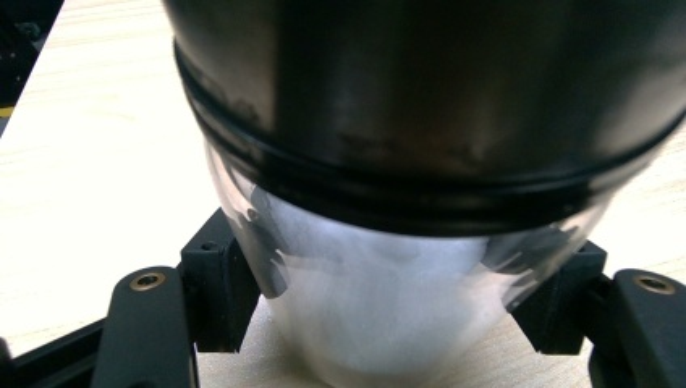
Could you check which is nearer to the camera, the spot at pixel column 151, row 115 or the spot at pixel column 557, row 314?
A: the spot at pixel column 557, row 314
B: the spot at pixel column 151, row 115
A
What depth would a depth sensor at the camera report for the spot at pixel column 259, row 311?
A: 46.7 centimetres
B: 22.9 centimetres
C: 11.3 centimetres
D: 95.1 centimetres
C
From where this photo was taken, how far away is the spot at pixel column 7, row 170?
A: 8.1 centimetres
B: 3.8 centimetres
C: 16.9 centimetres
C
